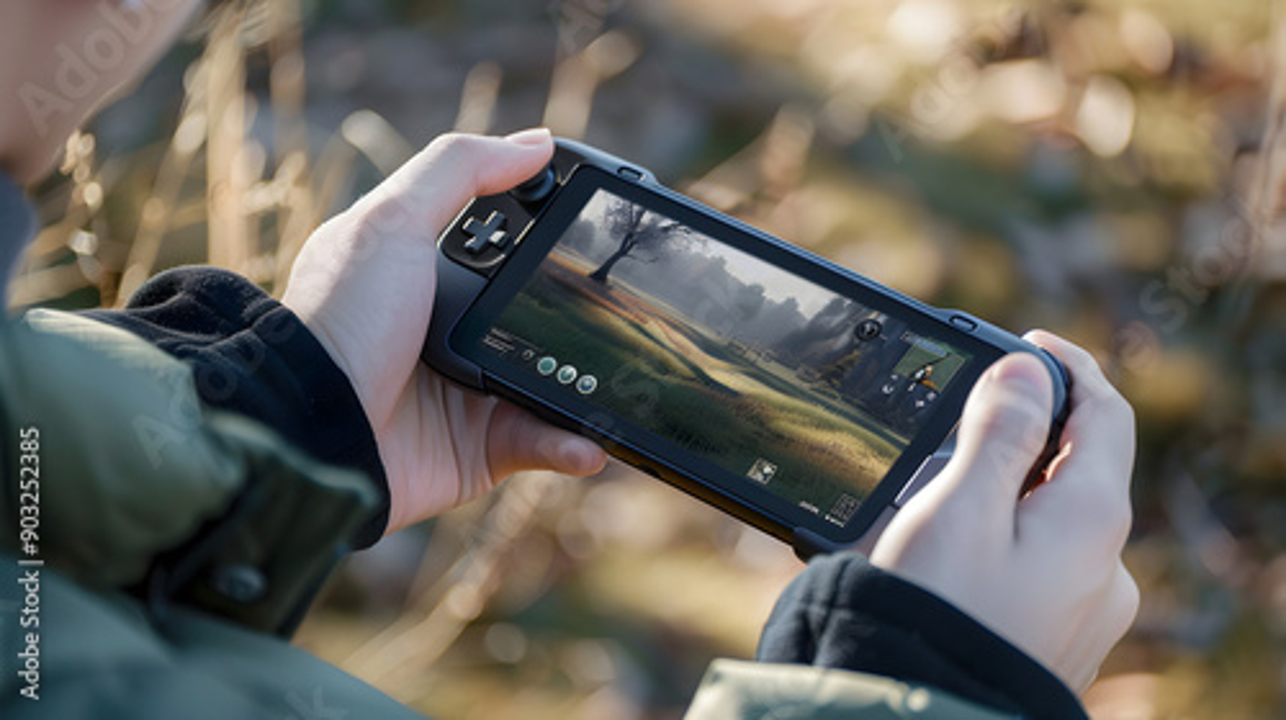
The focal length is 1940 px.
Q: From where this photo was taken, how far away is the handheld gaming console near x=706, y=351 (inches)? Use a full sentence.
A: The handheld gaming console near x=706, y=351 sits 26.2 in from the camera.
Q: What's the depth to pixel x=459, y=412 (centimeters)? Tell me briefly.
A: The distance from the camera to pixel x=459, y=412 is 71.1 cm.
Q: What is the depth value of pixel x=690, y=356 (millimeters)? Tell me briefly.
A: The camera sees pixel x=690, y=356 at a depth of 665 mm.
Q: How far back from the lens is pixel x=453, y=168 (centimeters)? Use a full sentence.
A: In this image, the depth of pixel x=453, y=168 is roughly 68.1 cm.
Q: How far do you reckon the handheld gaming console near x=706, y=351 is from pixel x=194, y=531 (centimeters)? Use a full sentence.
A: The segment joining the handheld gaming console near x=706, y=351 and pixel x=194, y=531 has a length of 23.5 cm.
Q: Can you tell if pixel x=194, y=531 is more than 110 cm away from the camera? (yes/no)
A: no
